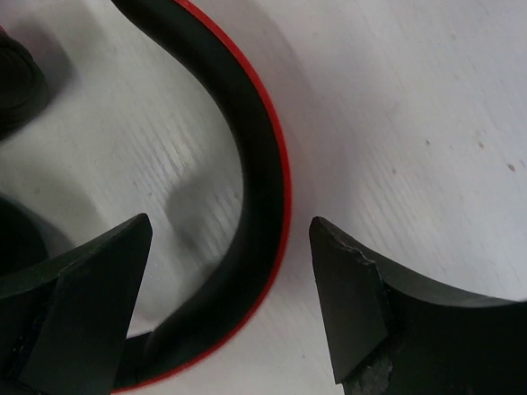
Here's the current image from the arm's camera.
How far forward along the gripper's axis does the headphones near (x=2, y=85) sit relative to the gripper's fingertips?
Approximately 0.7 in.

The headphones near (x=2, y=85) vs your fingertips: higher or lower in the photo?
Higher.

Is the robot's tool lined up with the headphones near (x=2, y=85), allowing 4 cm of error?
Nope.

